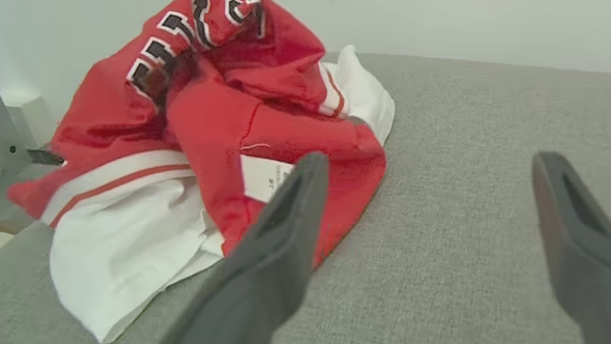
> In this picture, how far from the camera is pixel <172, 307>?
266 mm
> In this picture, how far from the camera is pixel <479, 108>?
370 mm
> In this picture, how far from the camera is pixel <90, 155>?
284 mm
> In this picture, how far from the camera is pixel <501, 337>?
209 mm
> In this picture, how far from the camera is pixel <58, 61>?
932 mm
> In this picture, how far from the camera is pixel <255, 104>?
281 mm
